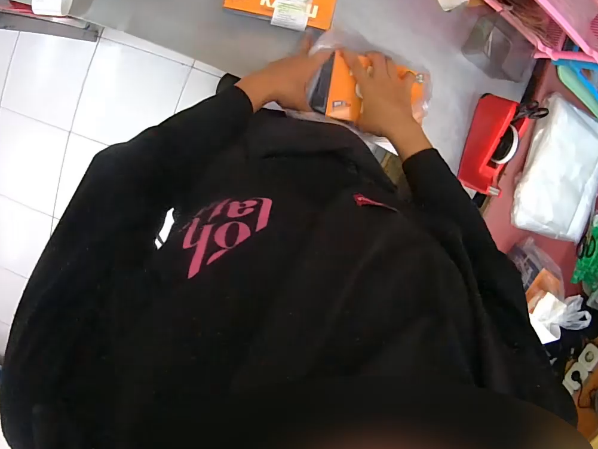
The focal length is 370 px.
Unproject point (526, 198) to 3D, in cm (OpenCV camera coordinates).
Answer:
(50.6, -5.6, 70.4)

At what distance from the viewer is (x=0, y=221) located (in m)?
1.389

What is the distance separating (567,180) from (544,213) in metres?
0.108

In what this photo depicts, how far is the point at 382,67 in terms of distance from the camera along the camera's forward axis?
0.523 meters

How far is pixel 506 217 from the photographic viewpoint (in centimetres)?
74.7

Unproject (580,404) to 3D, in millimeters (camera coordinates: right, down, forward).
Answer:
(953, 602, 850)

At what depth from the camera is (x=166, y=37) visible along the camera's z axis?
1.767ft

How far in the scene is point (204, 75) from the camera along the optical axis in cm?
129.8

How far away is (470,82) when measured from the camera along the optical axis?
2.139ft

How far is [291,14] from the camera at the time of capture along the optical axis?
1.693 ft

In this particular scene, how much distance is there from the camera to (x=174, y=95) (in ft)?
4.281

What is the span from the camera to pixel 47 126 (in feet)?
4.063

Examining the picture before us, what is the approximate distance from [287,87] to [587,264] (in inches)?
39.29

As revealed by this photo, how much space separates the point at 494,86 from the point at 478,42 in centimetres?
9.8

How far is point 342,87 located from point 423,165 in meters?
0.179

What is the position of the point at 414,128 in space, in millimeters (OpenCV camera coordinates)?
(166, -136, 497)
